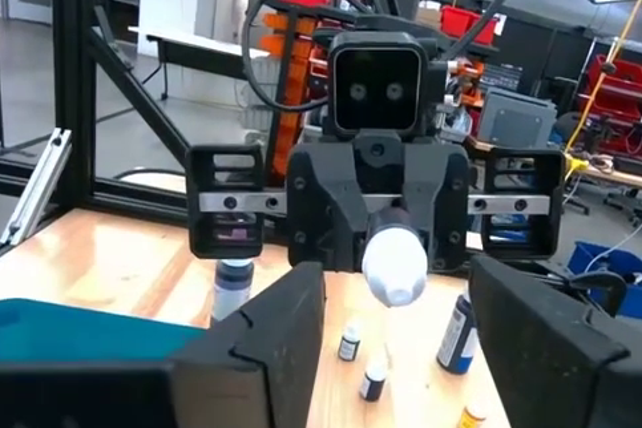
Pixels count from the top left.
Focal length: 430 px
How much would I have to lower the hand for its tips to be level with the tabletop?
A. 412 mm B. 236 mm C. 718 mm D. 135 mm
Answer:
B
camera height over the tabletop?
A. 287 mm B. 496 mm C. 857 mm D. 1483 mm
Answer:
A
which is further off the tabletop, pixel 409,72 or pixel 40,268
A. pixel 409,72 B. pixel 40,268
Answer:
A
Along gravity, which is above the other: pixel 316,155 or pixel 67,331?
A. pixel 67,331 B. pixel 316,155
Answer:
B
